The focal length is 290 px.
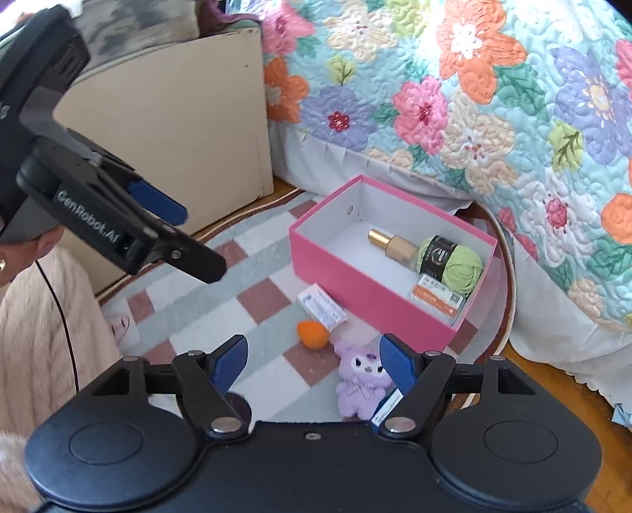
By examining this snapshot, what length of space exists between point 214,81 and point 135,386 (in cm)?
53.0

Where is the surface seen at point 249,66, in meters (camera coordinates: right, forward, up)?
(-0.130, 0.445, 0.385)

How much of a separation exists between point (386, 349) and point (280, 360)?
0.311 metres

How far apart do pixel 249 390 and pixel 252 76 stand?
21.45 inches

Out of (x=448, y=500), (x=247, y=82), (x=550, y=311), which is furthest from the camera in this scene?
(x=247, y=82)

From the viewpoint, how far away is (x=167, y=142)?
0.429 metres

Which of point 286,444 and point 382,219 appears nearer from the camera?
point 286,444

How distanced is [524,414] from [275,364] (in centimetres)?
38.1

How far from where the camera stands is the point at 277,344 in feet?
1.385

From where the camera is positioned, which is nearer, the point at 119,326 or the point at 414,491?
the point at 414,491

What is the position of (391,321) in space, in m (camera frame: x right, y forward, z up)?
(0.099, 0.390, -0.068)

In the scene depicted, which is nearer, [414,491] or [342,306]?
[414,491]

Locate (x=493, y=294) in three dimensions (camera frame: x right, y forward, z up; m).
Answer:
(0.300, 0.445, -0.041)

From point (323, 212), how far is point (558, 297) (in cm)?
39.7

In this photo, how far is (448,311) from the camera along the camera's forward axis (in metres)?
0.412

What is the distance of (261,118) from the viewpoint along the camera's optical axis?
534mm

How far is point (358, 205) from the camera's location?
0.566 metres

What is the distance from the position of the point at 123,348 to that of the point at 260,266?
28.8 centimetres

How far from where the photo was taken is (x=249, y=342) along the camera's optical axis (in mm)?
425

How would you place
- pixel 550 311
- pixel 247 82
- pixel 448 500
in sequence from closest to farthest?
pixel 448 500
pixel 550 311
pixel 247 82

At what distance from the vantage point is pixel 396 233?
555 mm

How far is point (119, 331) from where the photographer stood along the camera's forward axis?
42.5cm

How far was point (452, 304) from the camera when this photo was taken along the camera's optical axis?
1.378ft
